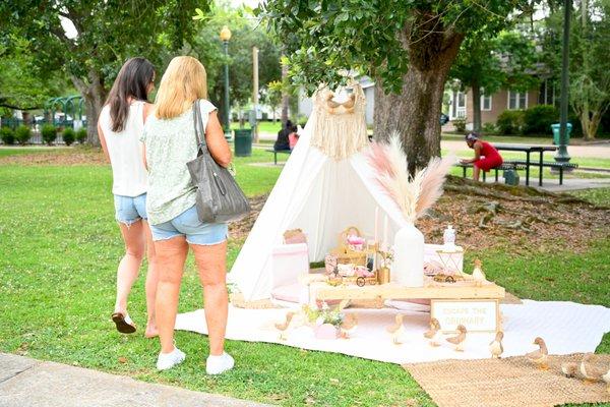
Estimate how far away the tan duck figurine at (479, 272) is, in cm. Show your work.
Opposite edges: (475, 259), (482, 284)
Real span ≈ 19.0 cm
Span in pixels = sqrt((482 - 475)^2 + (284 - 259)^2) = 26 px
Focal length ≈ 790 px
Depth = focal length * real span / span in pixels = 790 * 19.0 / 26 = 577.3 cm
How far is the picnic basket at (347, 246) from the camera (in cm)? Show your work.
Opposite edges: (350, 226), (350, 263)
Real span ≈ 31.0 cm
Span in pixels = 263 - 226 = 37 px
Depth = focal length * real span / span in pixels = 790 * 31.0 / 37 = 661.9 cm
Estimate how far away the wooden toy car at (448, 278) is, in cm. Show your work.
Opposite edges: (433, 277), (464, 278)
Real span ≈ 23.1 cm
Span in pixels = sqrt((464 - 433)^2 + (278 - 277)^2) = 31 px
Depth = focal length * real span / span in pixels = 790 * 23.1 / 31 = 588.7 cm
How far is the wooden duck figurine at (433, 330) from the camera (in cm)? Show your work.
Opposite edges: (432, 318), (433, 346)
Real span ≈ 19.5 cm
Span in pixels = sqrt((433 - 432)^2 + (346 - 318)^2) = 28 px
Depth = focal length * real span / span in pixels = 790 * 19.5 / 28 = 550.2 cm
